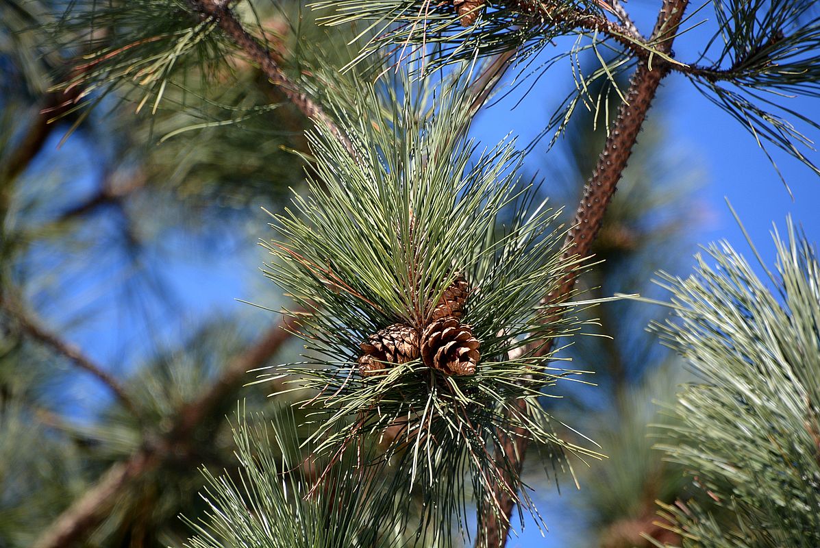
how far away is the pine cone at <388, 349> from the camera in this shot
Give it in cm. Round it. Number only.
93
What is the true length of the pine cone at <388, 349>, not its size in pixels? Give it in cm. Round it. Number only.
5
